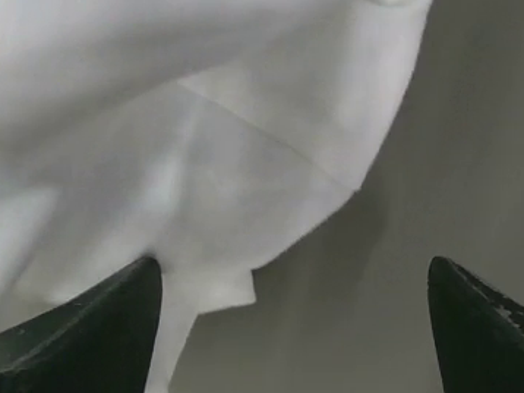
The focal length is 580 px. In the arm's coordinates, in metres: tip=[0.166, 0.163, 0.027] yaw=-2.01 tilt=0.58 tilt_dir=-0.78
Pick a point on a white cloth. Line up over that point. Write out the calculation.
White cloth: at (122, 47)
Going straight down, the gripper lands at: (285, 251)
Offset right in the image ≈ -0.036 m
Offset up in the image ≈ 0.059 m
Image right, in the arm's axes = (cos(yaw), sin(yaw)) = (cos(-2.01), sin(-2.01)) = (-0.425, -0.905)
Image up, in the arm's axes = (-sin(yaw), cos(yaw)) = (0.905, -0.425)
Move = offset right * image right + offset up * image up = -0.036 * (-0.425, -0.905) + 0.059 * (0.905, -0.425) = (0.069, 0.008) m
New position = tip + move = (0.166, 0.163) + (0.069, 0.008) = (0.235, 0.171) m
Length of the move = sqrt(0.069^2 + 0.008^2) = 0.069 m
Already lined up (within 0.02 m)? 0.069 >= 0.02, so no
